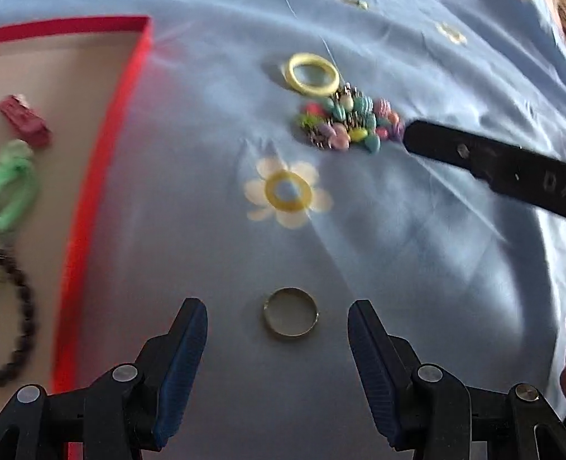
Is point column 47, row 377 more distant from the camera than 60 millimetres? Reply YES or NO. YES
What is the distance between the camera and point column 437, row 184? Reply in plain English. It's about 197 millimetres away.
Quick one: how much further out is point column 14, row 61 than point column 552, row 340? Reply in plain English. by 32 millimetres
